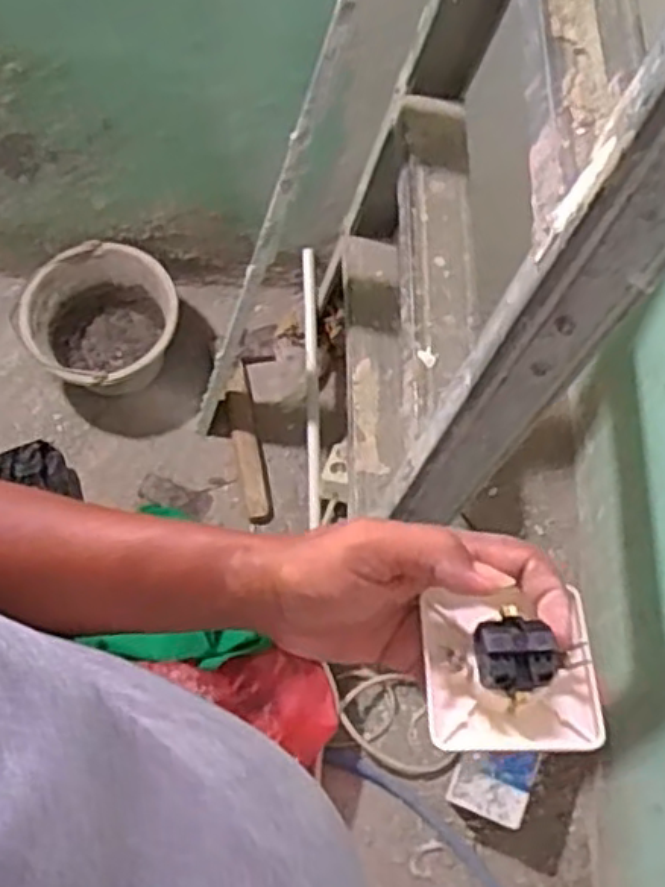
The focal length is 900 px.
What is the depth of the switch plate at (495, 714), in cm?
42.2
